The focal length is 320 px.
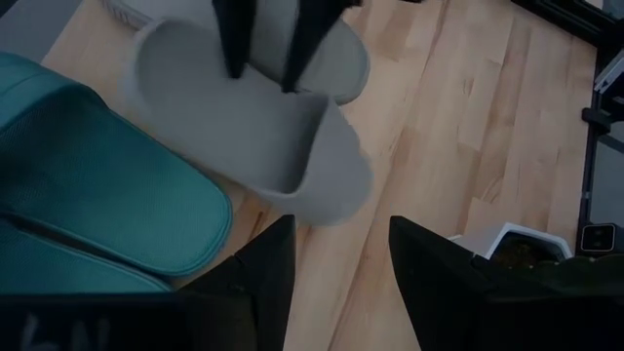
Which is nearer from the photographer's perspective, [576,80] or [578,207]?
[578,207]

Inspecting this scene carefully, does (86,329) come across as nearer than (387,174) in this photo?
Yes

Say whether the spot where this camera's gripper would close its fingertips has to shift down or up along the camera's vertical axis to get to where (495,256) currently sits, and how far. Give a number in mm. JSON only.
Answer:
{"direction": "down", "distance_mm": 64}

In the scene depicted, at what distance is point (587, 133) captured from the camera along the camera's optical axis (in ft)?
1.92

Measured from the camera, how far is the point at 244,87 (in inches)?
9.69

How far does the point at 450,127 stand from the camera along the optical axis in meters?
0.52

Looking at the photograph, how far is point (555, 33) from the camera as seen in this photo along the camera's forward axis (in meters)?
0.64

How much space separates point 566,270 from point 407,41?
429mm

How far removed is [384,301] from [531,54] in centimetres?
55.8

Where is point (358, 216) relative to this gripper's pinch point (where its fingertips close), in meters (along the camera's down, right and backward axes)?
(0.035, 0.052, -0.334)

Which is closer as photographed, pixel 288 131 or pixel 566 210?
pixel 288 131

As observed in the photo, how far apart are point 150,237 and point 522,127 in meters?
0.60

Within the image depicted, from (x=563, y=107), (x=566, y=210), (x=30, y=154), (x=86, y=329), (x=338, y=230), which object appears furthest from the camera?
(x=563, y=107)

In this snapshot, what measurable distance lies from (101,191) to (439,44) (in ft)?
1.85

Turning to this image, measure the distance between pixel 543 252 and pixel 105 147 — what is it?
433 mm

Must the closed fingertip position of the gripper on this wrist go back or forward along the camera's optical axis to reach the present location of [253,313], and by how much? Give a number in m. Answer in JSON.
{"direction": "back", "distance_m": 0.050}

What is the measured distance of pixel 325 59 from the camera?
29.3cm

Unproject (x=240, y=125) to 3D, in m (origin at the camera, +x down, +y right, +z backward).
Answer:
(-0.041, -0.058, -0.246)

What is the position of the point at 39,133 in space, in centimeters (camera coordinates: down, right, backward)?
(-3.1, -18.8, -21.4)

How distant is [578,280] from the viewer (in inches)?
9.90

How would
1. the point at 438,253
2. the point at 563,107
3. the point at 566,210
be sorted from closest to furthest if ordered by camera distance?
the point at 438,253
the point at 566,210
the point at 563,107

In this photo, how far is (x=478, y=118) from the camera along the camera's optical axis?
21.18 inches

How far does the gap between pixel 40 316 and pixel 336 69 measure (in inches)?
11.27

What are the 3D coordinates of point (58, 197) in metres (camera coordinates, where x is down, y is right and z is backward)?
(0.013, -0.178, -0.218)

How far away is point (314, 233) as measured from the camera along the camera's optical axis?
424mm

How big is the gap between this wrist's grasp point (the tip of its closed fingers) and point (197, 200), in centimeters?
15.9

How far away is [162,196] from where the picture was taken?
23.3 cm
